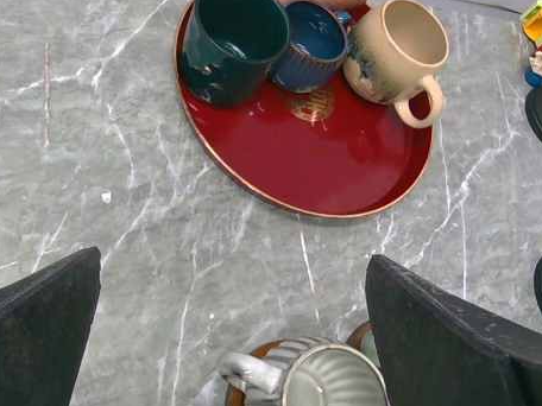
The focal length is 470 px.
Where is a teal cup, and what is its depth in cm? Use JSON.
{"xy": [237, 29], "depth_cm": 45.2}
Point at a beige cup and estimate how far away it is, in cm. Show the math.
Pixel: (385, 49)
Edge pixels: (377, 103), (432, 14)
Size in pixels = sqrt((432 - 377)**2 + (103 - 14)**2) = 105 px
Real size ~ 10.8 cm
Depth = focal length * real size / size in pixels = 470 * 10.8 / 105 = 48.3 cm
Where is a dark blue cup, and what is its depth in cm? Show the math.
Pixel: (314, 26)
Edge pixels: (303, 92), (321, 4)
Size in pixels = sqrt((321 - 303)**2 + (92 - 4)**2) = 90 px
Real size ~ 8.9 cm
Depth = focal length * real size / size in pixels = 470 * 8.9 / 90 = 46.5 cm
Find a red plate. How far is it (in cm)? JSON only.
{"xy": [329, 153], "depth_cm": 49.1}
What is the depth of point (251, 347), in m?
0.398
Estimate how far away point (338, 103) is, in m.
0.519
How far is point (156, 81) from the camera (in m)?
0.451
